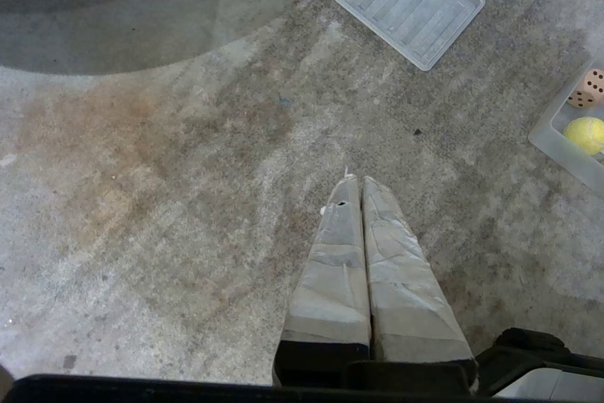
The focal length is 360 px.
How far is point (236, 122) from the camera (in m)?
0.617
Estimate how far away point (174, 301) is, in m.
0.581
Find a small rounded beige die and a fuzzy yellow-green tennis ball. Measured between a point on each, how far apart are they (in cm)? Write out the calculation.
Small rounded beige die: at (591, 90), depth ≈ 59.9 cm
Fuzzy yellow-green tennis ball: at (586, 132), depth ≈ 58.3 cm
Gap in the image plane ≈ 7.7 cm
Depth gap = 59.9 - 58.3 = 1.6 cm
Straight-line distance = sqrt(gap in the image plane^2 + depth gap^2) = sqrt(7.7^2 + 1.6^2) = 7.9 cm
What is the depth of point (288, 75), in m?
0.631
